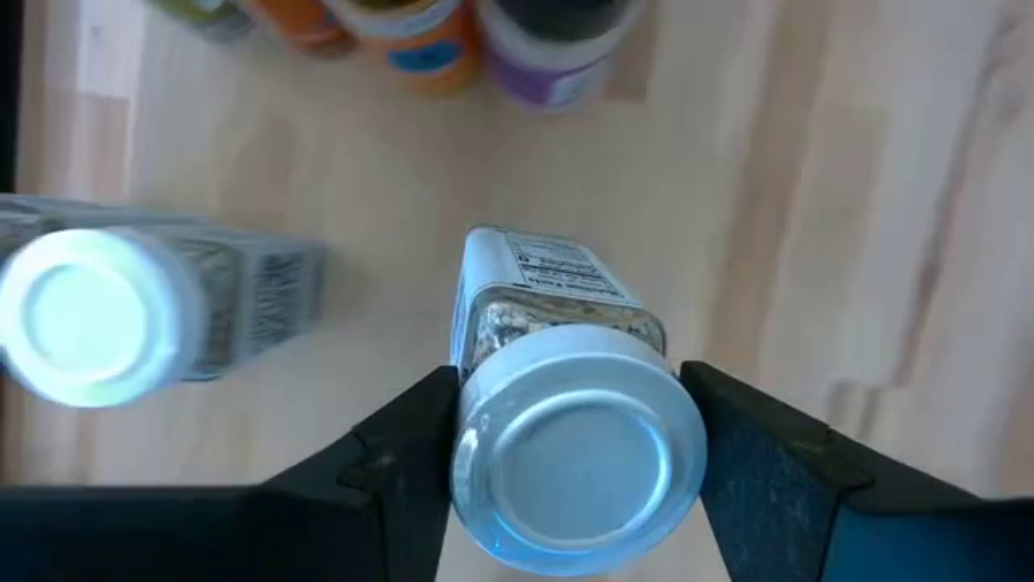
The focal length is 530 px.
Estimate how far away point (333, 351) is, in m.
0.238
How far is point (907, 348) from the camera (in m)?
0.287
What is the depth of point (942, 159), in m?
0.275
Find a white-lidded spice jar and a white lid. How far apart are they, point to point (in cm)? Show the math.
White-lidded spice jar: at (141, 306), depth ≈ 12.7 cm
White lid: at (102, 299), depth ≈ 12.6 cm
Difference across the image ≈ 0.9 cm
Depth difference = 12.7 − 12.6 = 0.1 cm
Distance = √(difference across the image² + depth difference²) = √(0.9² + 0.1²) = 0.9 cm
